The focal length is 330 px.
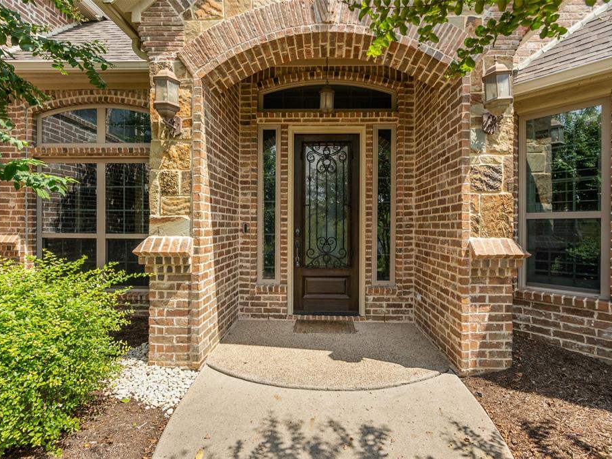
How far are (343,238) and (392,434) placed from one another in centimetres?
252

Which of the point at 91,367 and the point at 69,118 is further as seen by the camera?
the point at 69,118

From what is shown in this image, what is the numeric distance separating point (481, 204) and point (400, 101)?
6.50ft

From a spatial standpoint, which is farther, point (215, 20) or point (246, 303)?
point (246, 303)

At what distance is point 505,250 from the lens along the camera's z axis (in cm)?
286

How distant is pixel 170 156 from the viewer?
3108 mm

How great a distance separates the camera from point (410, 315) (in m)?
4.31

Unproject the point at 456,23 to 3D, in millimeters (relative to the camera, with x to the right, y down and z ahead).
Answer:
(1385, -1886, 3006)

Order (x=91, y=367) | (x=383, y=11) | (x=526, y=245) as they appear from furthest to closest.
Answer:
1. (x=526, y=245)
2. (x=91, y=367)
3. (x=383, y=11)

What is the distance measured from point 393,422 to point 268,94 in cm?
401

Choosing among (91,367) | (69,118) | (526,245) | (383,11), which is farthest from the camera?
(69,118)

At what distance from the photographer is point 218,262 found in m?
3.63

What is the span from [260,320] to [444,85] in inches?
136

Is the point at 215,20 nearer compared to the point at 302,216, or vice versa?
the point at 215,20

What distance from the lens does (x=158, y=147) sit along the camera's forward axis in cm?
311

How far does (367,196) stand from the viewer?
14.3 feet

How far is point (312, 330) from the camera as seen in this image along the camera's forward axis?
4.00m

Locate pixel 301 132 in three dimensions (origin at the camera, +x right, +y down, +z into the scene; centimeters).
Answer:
(-6, -129, 439)

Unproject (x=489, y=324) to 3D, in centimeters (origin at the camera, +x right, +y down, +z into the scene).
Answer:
(167, 87, 298)

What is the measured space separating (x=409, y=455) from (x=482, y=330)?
1.37 meters

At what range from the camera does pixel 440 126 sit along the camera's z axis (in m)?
3.45

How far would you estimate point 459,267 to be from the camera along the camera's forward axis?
3.01 metres

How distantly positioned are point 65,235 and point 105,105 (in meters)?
1.87
